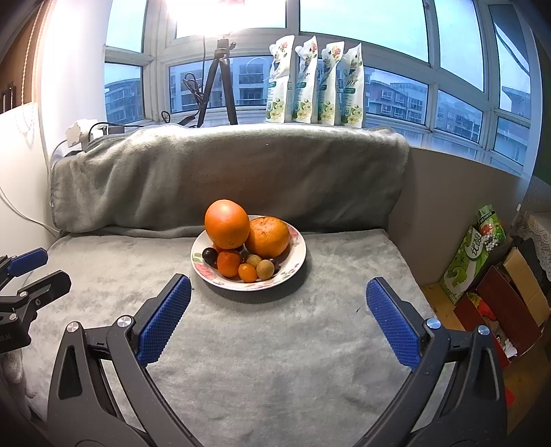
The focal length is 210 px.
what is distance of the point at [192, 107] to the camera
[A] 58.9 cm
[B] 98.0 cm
B

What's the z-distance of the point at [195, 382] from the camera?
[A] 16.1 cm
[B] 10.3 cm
A

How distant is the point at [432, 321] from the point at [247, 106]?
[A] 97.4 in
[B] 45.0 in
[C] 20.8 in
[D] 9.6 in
B

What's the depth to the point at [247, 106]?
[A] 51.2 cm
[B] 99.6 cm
B

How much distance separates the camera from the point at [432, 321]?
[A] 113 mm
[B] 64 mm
B

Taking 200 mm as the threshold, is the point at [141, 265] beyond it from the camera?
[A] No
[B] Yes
B

